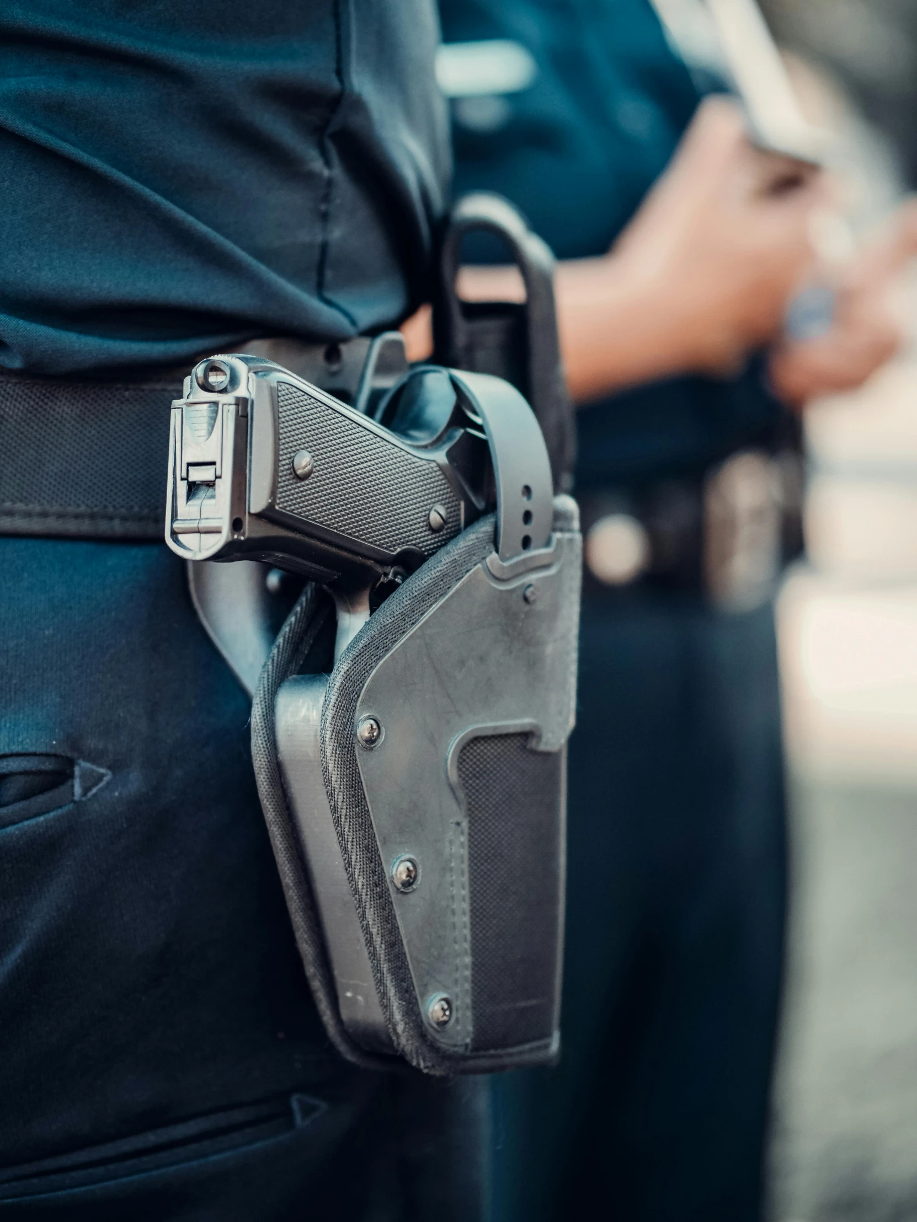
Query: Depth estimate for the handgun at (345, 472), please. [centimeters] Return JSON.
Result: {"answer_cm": 63.0}
